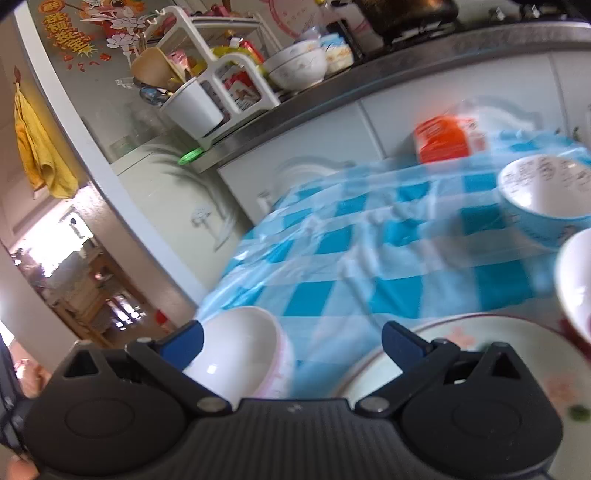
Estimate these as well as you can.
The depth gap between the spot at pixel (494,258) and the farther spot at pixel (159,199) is 38.5 centimetres.
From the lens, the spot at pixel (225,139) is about 54.9 centimetres away.
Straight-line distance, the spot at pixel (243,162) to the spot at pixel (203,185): 16.8 centimetres.
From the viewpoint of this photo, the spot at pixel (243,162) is 59.4 centimetres away.
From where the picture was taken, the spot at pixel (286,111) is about 45.9 centimetres away.
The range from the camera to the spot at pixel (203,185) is 69.7 centimetres.
